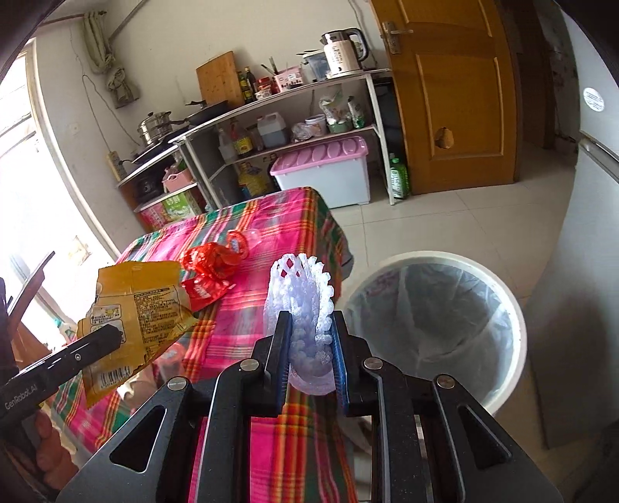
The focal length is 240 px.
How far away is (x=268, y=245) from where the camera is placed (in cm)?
36.0

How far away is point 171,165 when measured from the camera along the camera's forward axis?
4.314 ft

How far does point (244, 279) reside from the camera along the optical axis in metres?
0.32

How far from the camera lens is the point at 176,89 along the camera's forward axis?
1.21 m

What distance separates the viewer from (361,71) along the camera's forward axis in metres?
0.79

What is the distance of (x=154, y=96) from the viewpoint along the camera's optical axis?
1.22m

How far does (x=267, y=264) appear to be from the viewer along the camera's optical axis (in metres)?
0.33

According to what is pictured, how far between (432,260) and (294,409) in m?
0.26

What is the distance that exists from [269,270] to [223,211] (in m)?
0.27

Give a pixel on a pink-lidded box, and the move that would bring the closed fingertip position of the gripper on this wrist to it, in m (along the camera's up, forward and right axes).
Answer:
(325, 170), offset (0.499, 1.041, 0.089)

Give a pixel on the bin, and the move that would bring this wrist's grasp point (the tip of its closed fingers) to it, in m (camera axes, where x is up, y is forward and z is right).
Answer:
(503, 302), offset (-0.016, 0.092, 0.244)

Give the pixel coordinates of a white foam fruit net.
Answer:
(302, 294)

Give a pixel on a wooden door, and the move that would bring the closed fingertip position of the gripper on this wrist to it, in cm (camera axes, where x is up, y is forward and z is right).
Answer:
[457,97], offset (86.3, 68.6, 75.4)

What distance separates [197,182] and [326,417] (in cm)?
137.1

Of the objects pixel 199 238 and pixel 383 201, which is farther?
pixel 383 201

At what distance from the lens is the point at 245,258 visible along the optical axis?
338 mm

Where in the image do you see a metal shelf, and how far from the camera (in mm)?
[294, 91], 919 mm

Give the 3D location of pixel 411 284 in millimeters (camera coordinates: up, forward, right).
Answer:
(-36, 332, 154)

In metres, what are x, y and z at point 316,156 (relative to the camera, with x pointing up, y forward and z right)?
(0.558, 1.197, 0.046)

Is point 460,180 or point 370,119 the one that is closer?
point 460,180

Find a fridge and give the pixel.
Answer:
(592, 194)

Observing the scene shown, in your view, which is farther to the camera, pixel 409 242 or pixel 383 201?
pixel 383 201

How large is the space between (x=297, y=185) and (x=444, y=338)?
1.08 metres
